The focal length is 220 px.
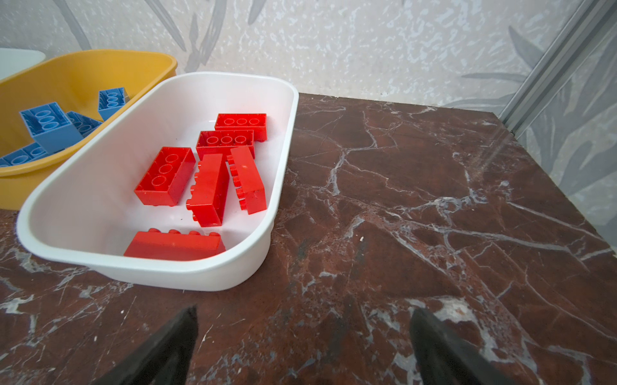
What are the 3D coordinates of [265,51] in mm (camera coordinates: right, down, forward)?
(-61, -237, 386)

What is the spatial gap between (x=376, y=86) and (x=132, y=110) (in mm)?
373

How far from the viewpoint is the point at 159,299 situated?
0.546ft

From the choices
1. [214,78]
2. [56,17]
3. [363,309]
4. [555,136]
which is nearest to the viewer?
[363,309]

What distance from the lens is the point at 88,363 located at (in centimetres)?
14.0

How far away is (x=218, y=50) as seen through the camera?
39.5cm

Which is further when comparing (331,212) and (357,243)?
(331,212)

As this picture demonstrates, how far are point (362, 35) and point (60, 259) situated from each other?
42.7cm

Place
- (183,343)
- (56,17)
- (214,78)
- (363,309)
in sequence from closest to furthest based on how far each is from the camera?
(183,343) → (363,309) → (214,78) → (56,17)

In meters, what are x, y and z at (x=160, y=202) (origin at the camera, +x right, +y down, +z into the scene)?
(-0.135, 0.008, 0.211)

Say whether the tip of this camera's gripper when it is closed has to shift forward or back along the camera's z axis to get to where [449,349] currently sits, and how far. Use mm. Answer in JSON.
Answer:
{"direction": "back", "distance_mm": 25}

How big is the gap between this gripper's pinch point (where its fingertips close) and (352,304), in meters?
0.092

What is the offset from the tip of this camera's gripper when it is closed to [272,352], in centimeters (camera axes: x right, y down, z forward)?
(-1.8, 5.1, 5.4)

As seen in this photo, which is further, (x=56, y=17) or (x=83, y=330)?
(x=56, y=17)

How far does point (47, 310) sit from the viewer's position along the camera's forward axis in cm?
15.9

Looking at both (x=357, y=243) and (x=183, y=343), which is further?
(x=357, y=243)

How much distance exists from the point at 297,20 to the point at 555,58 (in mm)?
387

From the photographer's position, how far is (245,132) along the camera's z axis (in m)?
0.268

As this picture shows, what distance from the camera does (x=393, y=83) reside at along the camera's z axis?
39.2cm

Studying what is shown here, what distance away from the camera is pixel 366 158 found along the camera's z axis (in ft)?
0.939

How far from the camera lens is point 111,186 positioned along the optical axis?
19.1 centimetres

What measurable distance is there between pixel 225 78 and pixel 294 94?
101 mm

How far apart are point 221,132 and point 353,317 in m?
0.233

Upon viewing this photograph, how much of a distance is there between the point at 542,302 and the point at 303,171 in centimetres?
23.8

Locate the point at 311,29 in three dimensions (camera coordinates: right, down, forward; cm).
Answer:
(1.8, -25.2, 35.6)

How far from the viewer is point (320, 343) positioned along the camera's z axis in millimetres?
153

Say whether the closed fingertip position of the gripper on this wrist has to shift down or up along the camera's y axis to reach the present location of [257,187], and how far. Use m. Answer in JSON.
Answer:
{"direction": "up", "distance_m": 0.056}
